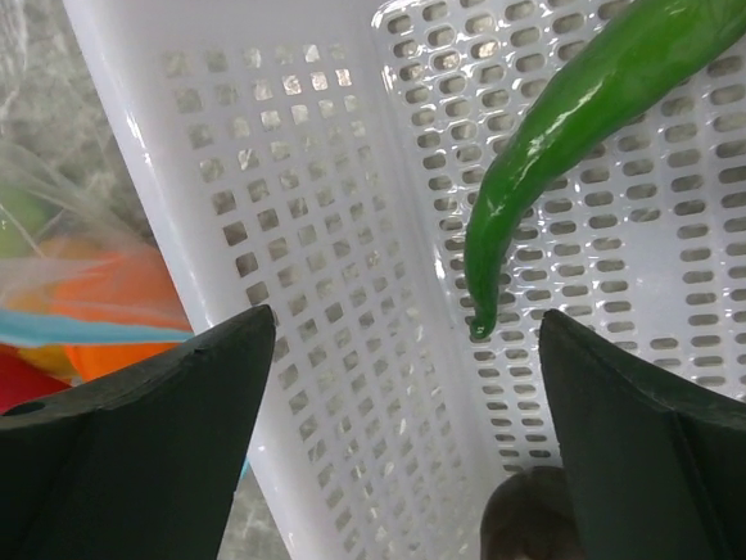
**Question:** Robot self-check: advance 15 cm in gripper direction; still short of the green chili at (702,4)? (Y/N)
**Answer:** N.

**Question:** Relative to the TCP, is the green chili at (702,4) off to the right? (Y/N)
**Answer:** Y.

